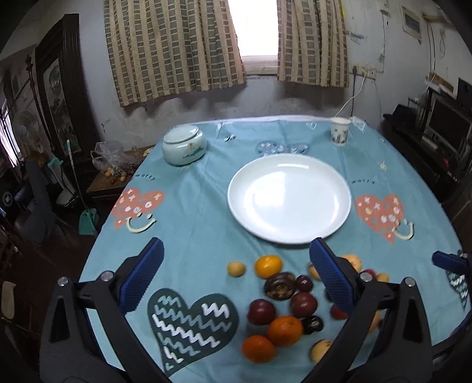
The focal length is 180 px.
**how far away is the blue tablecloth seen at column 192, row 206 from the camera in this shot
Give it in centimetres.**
about 38.5 centimetres

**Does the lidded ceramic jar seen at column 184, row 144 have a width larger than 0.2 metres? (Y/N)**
N

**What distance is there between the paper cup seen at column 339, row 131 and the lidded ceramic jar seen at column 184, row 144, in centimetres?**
about 47.2 centimetres

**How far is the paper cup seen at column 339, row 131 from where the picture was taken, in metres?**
about 0.487 metres

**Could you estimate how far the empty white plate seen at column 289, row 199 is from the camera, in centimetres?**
about 37.2 centimetres

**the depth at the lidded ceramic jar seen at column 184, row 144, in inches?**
about 18.7 inches

